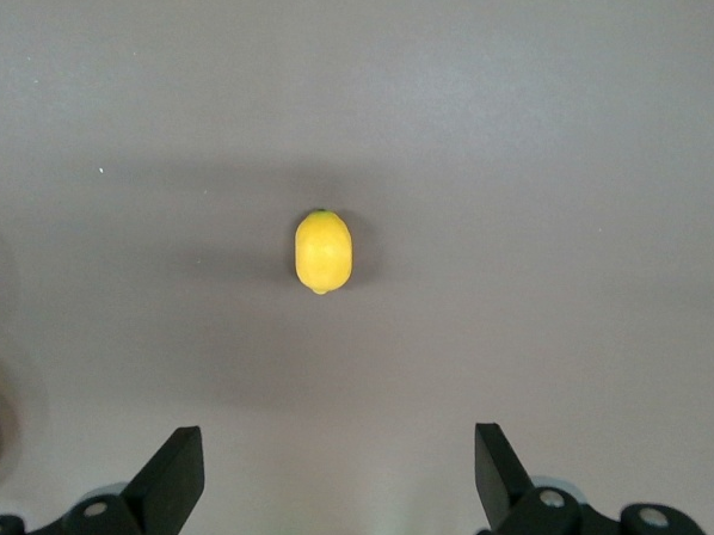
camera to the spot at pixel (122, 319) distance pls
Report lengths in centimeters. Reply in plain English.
The range from the camera to the spot at pixel (122, 319) is 57.5 cm.
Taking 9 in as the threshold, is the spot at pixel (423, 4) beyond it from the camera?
yes
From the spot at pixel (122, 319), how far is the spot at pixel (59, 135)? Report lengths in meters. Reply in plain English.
Taking depth into account, the spot at pixel (122, 319) and the spot at pixel (59, 135) are 0.222 m apart.
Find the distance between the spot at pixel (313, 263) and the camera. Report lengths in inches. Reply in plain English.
The estimated depth of the spot at pixel (313, 263) from the camera is 18.9 in.
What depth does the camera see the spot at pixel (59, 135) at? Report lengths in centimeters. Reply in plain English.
The spot at pixel (59, 135) is at a depth of 51.4 cm.
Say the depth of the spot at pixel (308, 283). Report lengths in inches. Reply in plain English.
The spot at pixel (308, 283) is at a depth of 19.5 in.
